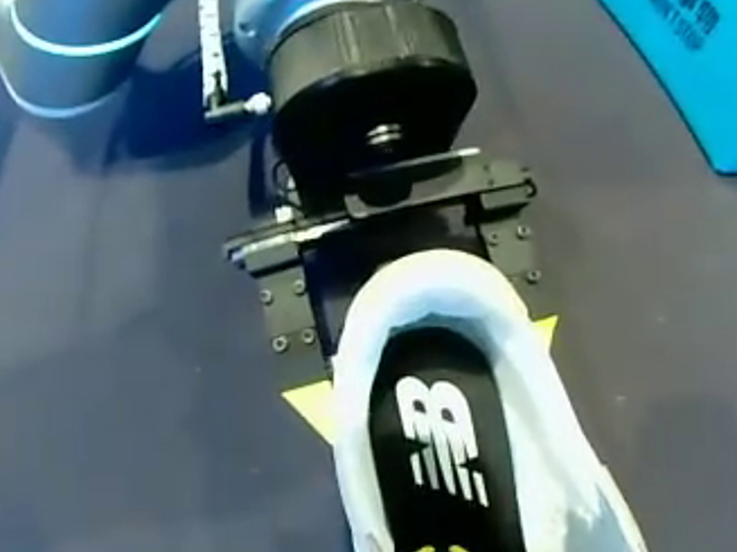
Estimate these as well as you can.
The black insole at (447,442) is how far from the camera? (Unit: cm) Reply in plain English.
About 18.5cm.

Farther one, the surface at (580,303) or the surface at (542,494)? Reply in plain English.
The more distant is the surface at (580,303).

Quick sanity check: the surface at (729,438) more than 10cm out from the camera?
yep

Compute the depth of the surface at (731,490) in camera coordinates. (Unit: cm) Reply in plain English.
The surface at (731,490) sits about 19.3cm away.

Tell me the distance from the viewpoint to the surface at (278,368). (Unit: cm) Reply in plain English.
Roughly 18.5cm.

